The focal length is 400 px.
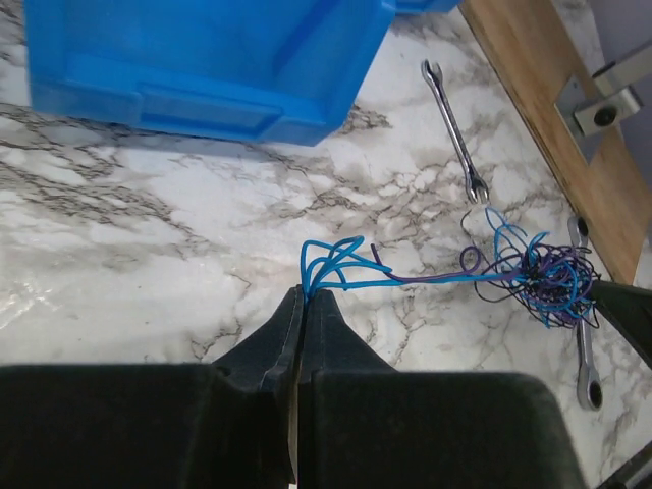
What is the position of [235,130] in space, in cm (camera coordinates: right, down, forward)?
(-5.3, -6.8, 22.9)

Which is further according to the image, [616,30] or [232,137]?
[616,30]

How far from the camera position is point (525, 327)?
402mm

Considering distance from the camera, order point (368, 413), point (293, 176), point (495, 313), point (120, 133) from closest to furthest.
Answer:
point (368, 413) < point (120, 133) < point (293, 176) < point (495, 313)

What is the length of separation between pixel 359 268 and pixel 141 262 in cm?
14.9

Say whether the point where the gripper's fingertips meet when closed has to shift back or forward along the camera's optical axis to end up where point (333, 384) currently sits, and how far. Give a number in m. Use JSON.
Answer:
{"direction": "back", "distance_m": 0.116}

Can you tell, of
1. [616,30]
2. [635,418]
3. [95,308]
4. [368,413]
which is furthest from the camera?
[616,30]

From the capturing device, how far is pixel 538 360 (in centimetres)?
40.5

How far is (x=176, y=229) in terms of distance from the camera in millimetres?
227

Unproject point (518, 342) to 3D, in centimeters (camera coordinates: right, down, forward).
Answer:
(18.6, 9.2, 39.1)

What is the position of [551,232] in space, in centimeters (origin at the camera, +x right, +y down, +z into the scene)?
(26.4, -2.0, 46.9)

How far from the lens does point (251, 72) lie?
270 millimetres

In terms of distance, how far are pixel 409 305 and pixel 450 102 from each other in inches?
8.65

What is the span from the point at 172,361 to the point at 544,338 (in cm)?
37.6

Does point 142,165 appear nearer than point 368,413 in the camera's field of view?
No

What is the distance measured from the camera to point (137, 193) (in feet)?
0.718

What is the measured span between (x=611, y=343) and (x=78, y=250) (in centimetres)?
58.7

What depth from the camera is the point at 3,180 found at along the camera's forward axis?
18.6 centimetres

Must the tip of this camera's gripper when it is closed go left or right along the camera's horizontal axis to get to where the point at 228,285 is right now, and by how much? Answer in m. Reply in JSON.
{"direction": "left", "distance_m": 0.053}

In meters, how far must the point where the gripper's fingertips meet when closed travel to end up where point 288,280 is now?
0.114

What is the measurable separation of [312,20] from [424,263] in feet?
0.658

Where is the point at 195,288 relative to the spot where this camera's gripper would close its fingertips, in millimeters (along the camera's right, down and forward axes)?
(-70, 4, 78)

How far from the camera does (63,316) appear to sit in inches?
7.47

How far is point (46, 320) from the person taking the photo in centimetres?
18.6

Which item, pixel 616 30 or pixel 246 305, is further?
pixel 616 30

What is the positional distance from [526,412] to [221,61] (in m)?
0.279

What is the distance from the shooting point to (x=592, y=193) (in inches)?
20.65
